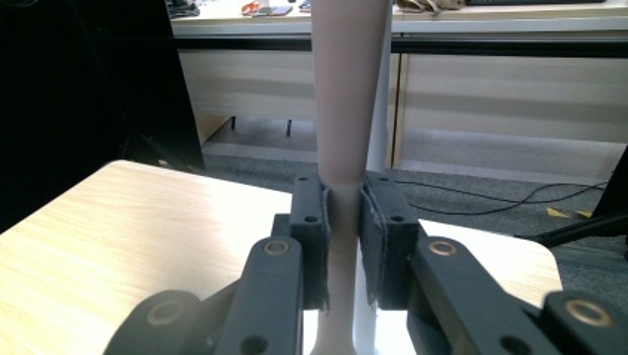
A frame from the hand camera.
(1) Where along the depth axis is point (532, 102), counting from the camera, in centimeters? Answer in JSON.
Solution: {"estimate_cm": 131.1}
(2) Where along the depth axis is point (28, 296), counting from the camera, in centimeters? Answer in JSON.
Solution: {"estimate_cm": 42.4}
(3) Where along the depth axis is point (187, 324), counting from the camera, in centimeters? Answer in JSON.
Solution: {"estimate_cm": 5.4}
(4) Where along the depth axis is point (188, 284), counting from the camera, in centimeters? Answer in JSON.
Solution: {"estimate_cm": 41.7}
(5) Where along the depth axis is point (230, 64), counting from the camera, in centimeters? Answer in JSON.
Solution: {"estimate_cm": 162.8}
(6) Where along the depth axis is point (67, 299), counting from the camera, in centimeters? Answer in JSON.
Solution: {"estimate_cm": 41.4}
